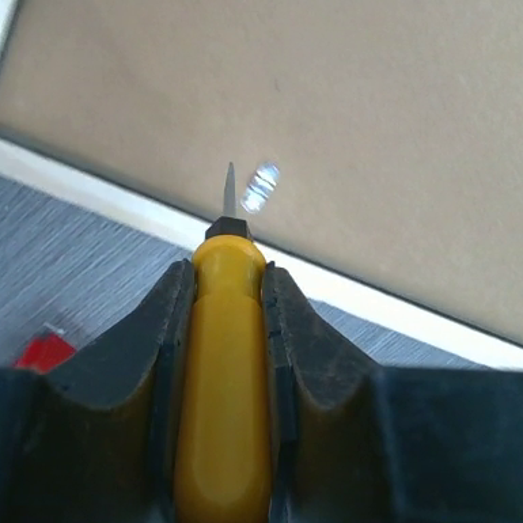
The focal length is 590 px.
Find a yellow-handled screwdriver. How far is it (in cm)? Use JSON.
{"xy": [224, 499], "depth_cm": 6.1}
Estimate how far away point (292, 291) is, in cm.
11.5
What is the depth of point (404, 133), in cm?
25.7
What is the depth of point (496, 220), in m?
0.269
